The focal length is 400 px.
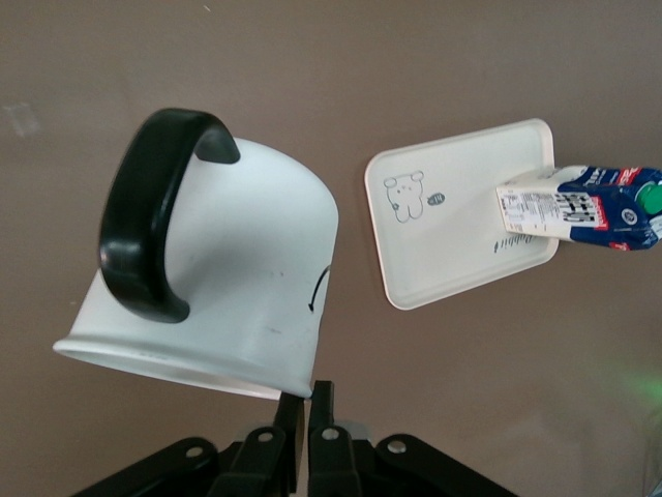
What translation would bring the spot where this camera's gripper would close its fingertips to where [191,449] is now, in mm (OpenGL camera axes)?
(-28, 9, 56)

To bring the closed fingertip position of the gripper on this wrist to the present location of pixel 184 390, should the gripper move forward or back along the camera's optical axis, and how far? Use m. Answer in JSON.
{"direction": "forward", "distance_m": 0.329}

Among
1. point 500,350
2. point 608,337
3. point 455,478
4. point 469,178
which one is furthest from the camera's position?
point 608,337

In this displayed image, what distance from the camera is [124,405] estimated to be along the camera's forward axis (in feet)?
1.556

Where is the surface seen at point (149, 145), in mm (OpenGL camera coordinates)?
(-46, 27, -99)

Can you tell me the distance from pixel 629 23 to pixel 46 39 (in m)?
0.781

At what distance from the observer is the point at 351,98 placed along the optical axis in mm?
498

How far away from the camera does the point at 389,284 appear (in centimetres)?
55.2

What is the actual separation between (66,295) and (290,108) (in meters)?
0.328

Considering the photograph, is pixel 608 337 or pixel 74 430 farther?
pixel 608 337

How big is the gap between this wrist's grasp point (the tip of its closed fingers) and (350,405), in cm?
43.7

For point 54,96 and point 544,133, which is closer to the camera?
point 54,96

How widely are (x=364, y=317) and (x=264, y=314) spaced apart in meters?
0.429

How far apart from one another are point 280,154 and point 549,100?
1.910 ft

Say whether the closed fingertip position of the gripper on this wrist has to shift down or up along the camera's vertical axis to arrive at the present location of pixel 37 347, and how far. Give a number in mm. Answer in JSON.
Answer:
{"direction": "down", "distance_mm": 41}

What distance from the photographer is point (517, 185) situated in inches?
21.68

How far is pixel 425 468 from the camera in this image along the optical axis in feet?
0.327

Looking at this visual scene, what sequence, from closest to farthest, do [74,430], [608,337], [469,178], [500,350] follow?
[74,430] → [469,178] → [500,350] → [608,337]

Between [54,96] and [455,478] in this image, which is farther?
[54,96]

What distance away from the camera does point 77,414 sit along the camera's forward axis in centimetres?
45.9

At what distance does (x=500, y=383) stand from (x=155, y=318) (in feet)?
2.165

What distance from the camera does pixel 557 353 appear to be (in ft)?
2.243

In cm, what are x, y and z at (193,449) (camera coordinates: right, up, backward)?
(-3.8, -5.4, -10.8)

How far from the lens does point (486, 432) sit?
2.178 feet

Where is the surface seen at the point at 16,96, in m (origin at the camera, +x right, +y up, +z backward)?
(-0.314, 0.154, -0.393)

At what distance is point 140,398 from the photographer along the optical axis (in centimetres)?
47.8

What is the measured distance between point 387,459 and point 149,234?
0.083 meters
